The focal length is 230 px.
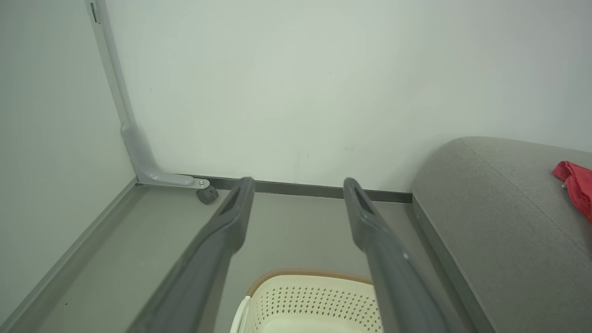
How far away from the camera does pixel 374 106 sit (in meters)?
0.649

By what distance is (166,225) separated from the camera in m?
0.666

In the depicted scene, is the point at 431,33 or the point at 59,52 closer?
the point at 59,52

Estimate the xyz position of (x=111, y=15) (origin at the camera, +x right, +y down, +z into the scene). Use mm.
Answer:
(-435, -381, 496)

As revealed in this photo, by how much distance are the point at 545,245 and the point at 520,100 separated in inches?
19.15

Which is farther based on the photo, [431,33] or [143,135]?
[143,135]

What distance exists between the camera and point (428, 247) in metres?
0.722

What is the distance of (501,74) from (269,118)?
0.658 m

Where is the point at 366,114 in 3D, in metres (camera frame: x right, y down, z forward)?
(0.206, -0.185, 0.665)

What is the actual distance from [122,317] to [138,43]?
2.097ft

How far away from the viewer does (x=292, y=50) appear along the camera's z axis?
0.557 m

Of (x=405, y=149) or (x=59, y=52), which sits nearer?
(x=59, y=52)

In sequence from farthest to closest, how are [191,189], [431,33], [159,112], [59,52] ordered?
[191,189] → [159,112] → [431,33] → [59,52]

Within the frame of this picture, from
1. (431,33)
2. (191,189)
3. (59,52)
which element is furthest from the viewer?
(191,189)

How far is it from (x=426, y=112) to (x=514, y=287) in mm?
480

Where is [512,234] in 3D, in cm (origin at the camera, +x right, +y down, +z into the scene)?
(43.6, 11.7, 43.6)

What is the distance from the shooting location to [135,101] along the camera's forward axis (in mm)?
623

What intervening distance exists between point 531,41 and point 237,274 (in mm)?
973

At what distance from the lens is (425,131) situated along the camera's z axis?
27.56 inches

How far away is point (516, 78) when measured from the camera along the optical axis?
23.50 inches

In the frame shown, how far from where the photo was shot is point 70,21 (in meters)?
0.418

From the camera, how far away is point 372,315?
1.571 ft

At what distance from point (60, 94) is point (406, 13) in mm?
766
